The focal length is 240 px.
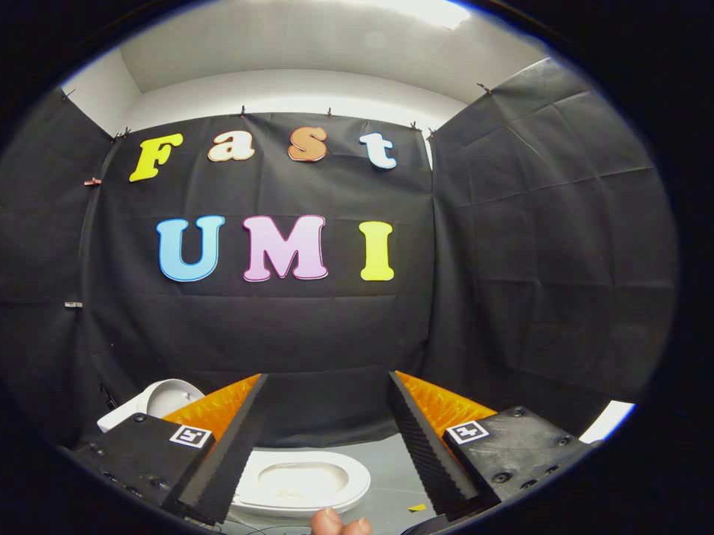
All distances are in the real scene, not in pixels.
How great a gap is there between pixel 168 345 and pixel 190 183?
855 millimetres

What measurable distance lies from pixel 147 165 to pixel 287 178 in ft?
2.653

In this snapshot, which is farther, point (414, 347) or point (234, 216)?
point (414, 347)

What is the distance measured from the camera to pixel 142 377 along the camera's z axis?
68.9 cm

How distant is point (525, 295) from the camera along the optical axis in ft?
2.334

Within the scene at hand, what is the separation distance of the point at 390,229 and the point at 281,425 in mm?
1190

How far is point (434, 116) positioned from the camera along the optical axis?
56.20 inches

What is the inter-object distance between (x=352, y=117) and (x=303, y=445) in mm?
2078

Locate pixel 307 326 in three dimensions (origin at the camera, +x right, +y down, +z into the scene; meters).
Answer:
(-0.199, 0.278, 0.956)

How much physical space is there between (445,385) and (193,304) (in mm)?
1211

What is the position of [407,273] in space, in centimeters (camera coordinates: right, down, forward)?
(23.8, 3.3, 113.5)

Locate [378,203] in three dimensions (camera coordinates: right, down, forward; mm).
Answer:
(108, -359, 1149)

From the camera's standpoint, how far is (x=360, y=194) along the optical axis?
113.0cm

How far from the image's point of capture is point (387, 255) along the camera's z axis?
1.117 metres

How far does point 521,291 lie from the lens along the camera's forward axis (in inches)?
28.70

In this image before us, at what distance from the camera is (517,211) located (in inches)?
30.22

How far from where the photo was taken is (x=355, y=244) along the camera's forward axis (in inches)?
42.48

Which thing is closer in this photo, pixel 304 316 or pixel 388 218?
pixel 304 316

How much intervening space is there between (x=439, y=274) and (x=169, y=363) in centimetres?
135.1

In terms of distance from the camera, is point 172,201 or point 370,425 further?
point 370,425

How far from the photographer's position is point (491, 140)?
2.731 feet
